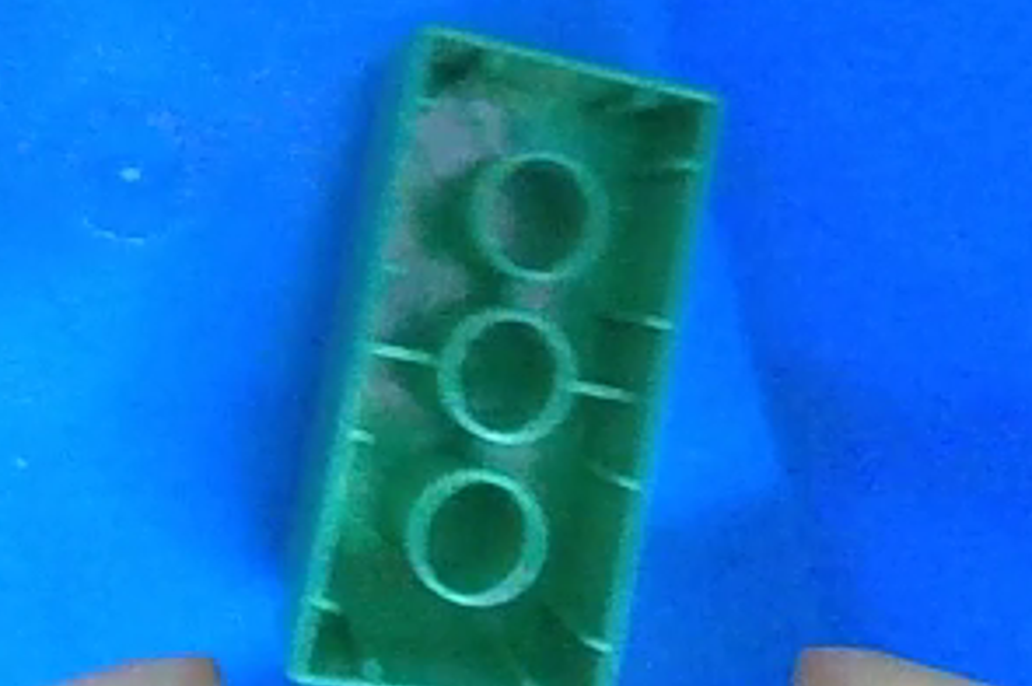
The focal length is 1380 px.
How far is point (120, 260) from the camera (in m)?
0.14
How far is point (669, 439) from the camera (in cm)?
15.9
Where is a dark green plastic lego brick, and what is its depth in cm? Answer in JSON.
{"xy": [509, 334], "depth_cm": 14.0}
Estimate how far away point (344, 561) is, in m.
0.14
